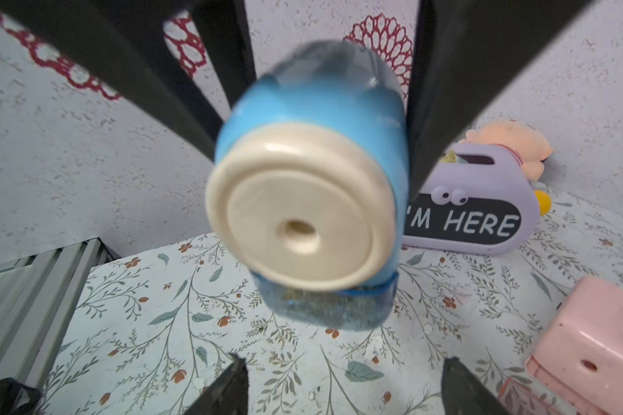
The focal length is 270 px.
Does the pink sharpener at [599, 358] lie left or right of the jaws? Right, no doubt.
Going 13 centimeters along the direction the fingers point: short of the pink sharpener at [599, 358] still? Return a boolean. False
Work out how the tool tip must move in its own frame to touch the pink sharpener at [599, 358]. Move the gripper 15.6 centimeters to the right, 5.3 centimeters down and 5.2 centimeters forward.
